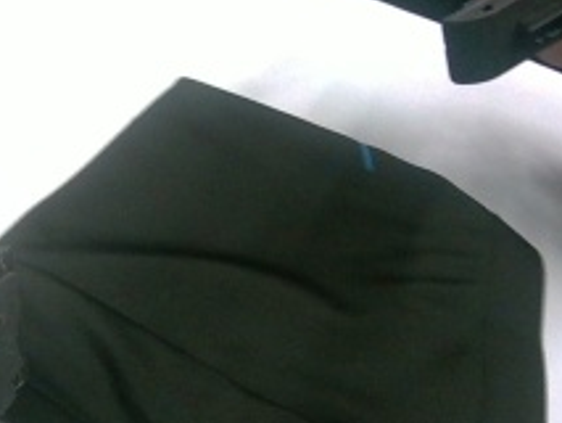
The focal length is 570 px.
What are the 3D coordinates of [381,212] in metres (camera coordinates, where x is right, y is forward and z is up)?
(0.047, 0.274, -0.001)

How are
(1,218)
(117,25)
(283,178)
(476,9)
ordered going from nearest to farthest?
(476,9) → (1,218) → (283,178) → (117,25)

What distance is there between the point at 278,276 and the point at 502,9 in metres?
0.12

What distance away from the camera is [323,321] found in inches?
8.52

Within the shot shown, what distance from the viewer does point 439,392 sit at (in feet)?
0.68

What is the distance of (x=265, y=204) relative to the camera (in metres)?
0.26

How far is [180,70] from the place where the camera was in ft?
1.10

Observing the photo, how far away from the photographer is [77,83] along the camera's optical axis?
0.30 meters

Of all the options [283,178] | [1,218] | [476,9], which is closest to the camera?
[476,9]

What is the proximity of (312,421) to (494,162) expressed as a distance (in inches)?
8.84

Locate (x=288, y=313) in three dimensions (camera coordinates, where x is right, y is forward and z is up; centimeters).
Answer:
(0.3, 21.5, -3.9)

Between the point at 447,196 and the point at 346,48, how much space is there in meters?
0.15

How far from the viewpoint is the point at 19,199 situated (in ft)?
0.78

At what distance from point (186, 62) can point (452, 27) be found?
0.20 m

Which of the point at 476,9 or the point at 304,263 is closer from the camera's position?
the point at 476,9

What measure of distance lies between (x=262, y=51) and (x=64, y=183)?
0.18 meters

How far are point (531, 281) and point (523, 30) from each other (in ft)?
0.47

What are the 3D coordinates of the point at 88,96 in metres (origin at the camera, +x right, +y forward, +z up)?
(-0.101, 0.298, 0.060)

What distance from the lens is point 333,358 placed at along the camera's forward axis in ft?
0.67

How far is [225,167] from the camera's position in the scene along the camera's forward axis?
0.906 feet

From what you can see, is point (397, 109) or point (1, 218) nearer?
point (1, 218)

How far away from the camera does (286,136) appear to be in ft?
0.99

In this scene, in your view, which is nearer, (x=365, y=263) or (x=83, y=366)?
(x=83, y=366)
